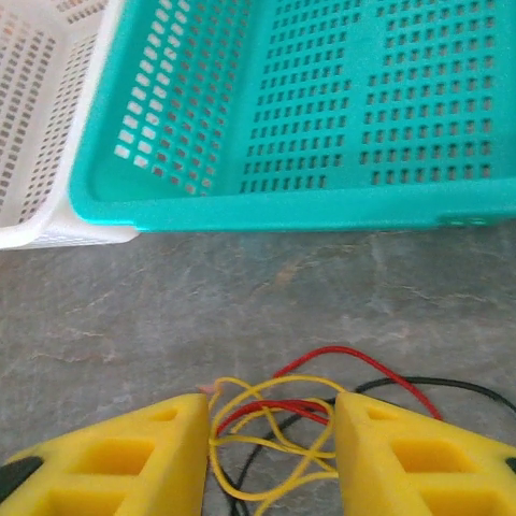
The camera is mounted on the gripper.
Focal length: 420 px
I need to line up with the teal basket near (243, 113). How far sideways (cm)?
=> 2.2 cm left
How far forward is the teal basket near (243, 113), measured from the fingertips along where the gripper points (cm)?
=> ~28.1 cm
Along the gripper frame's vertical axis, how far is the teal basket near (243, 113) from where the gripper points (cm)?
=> 2.7 cm up
